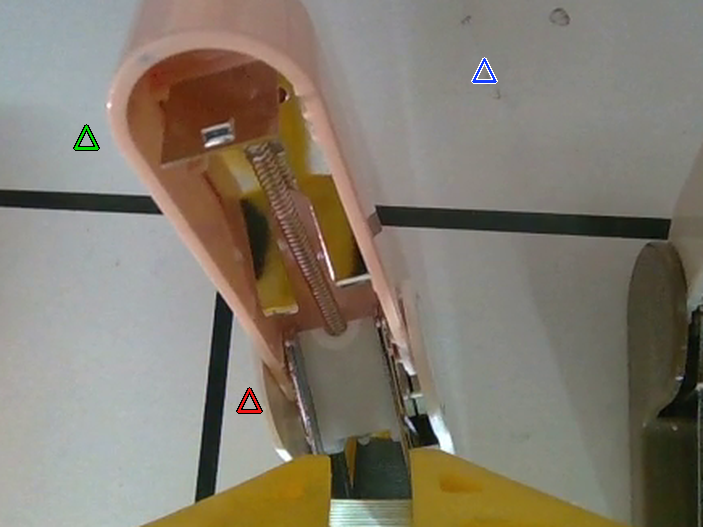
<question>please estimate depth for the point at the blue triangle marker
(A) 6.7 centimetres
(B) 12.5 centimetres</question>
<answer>B</answer>
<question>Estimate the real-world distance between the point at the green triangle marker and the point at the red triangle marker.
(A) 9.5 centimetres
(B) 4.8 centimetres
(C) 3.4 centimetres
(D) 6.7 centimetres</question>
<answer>D</answer>
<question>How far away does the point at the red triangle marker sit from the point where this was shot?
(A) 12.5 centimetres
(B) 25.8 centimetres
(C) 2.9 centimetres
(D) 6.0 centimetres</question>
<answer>A</answer>
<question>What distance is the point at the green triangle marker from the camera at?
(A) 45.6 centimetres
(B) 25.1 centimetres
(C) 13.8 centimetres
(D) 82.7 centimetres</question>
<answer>C</answer>
